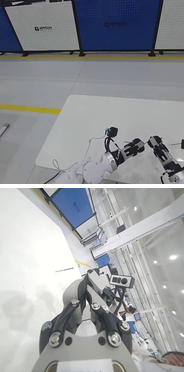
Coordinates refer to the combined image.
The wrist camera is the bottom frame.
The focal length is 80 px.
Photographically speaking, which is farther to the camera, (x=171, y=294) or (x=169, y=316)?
(x=169, y=316)

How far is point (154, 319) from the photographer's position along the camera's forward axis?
4.34 meters

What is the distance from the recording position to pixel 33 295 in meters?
0.20

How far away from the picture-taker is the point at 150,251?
3.86m

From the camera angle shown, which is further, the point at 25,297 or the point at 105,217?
the point at 105,217

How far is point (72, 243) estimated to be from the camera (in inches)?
91.95

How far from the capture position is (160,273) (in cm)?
370.9

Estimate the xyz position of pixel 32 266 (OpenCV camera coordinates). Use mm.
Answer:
(-185, -43, 230)

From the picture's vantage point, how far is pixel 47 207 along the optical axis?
1.61 meters

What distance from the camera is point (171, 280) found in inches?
127.29

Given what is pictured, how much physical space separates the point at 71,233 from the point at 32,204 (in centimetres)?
250.9

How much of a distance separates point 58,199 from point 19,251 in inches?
91.96

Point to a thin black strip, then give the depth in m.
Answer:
[64, 269], 0.391 m

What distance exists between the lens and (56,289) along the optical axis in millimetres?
286

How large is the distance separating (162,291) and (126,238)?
3.05 m

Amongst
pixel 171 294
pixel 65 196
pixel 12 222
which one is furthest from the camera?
pixel 171 294

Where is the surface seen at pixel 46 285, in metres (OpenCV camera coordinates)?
(-0.154, 0.017, 0.251)

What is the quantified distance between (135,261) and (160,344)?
473.7 centimetres
